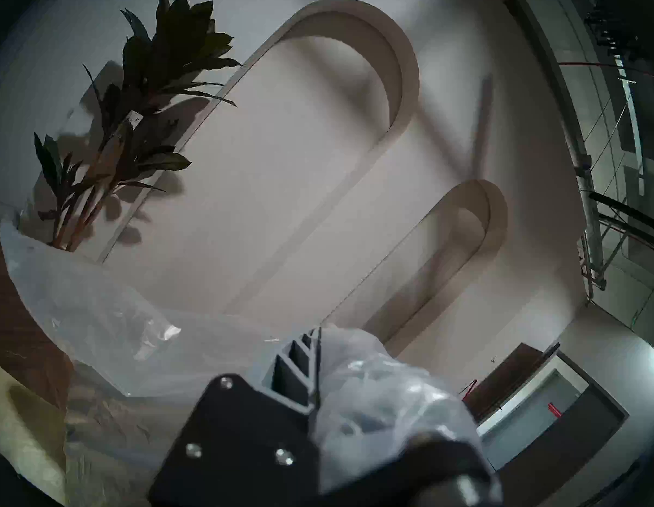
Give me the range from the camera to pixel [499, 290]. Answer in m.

2.15 metres

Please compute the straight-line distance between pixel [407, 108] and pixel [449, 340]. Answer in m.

1.86 metres

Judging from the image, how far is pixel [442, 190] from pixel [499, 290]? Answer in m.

1.17 metres

